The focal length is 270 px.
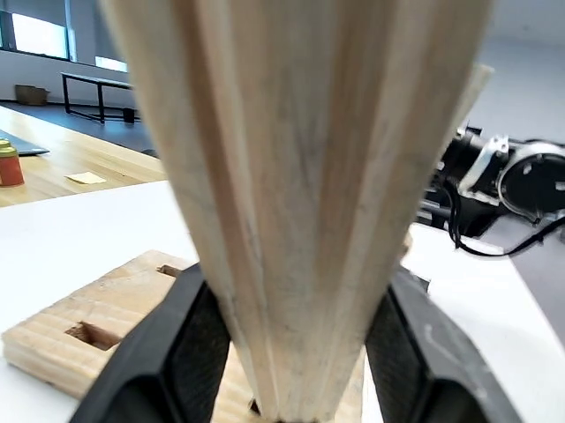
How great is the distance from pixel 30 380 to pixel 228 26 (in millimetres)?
259

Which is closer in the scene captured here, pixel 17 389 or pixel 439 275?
pixel 17 389

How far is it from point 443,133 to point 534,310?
49.8cm

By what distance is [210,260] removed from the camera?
6.0 centimetres

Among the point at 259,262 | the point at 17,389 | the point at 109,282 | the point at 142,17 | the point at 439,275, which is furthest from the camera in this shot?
the point at 439,275

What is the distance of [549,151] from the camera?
0.848ft

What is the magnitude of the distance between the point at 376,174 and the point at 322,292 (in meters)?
0.030

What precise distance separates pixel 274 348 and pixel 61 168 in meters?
0.682

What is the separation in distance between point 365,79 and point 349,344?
0.219 ft

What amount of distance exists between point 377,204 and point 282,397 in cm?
8.1

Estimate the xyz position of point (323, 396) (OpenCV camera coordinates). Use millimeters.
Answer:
(11, 57, 94)

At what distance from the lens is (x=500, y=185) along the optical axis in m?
0.281

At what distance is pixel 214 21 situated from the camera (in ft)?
0.112

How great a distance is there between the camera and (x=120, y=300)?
22.4 cm

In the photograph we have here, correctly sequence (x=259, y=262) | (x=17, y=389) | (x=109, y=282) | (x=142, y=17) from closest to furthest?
(x=142, y=17) < (x=259, y=262) < (x=17, y=389) < (x=109, y=282)

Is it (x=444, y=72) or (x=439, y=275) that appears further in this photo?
(x=439, y=275)

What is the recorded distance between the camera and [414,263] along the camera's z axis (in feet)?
1.478

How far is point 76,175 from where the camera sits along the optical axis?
1.739ft

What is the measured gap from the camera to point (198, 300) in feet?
0.213

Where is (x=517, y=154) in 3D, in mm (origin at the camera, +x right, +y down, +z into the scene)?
(231, -79, 271)

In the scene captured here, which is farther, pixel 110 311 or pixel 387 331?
pixel 110 311

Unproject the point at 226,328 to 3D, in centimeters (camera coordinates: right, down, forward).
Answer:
(-1.9, 2.8, 7.9)

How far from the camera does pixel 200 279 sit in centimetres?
7.1
